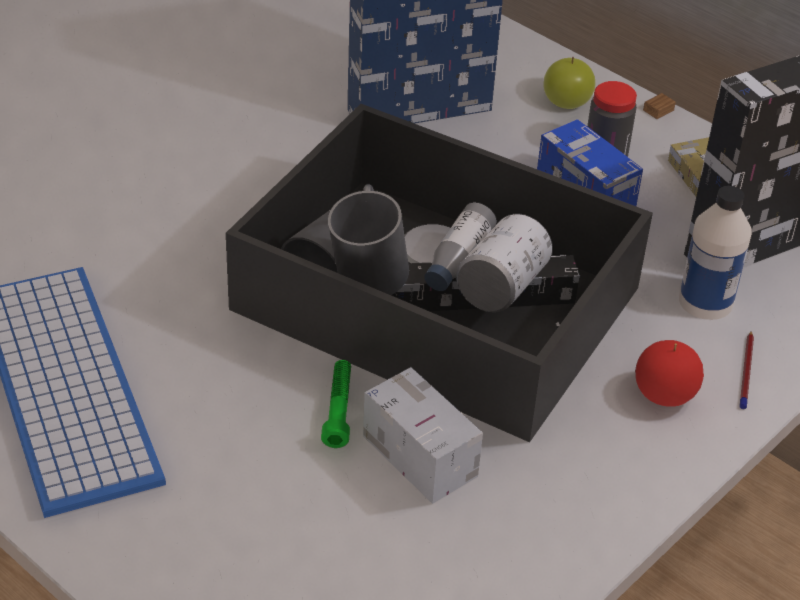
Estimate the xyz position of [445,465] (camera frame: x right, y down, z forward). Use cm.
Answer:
(4.7, 17.2, 163.4)

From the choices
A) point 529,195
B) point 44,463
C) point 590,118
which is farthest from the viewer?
point 590,118

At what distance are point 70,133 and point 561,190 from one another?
681mm

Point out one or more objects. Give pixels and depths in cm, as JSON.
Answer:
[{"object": "keyboard", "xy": [71, 396], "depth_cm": 173.7}, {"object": "jar", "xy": [613, 113], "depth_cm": 204.4}]

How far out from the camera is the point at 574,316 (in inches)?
67.32

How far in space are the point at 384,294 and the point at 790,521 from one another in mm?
1062

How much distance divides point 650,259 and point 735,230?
17.7 centimetres

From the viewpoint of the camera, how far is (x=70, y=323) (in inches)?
71.55

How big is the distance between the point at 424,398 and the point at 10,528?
1.476 ft

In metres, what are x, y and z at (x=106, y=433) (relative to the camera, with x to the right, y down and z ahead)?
(-0.316, 0.144, 1.695)

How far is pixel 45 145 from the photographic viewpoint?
2.089 metres

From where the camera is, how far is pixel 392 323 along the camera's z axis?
1.733 metres

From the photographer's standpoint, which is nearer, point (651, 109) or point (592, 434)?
point (592, 434)

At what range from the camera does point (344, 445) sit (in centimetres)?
170.9

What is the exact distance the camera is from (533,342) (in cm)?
184.6

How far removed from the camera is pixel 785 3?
2.145 metres

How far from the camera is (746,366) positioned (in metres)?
1.824

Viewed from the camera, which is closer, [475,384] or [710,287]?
[475,384]
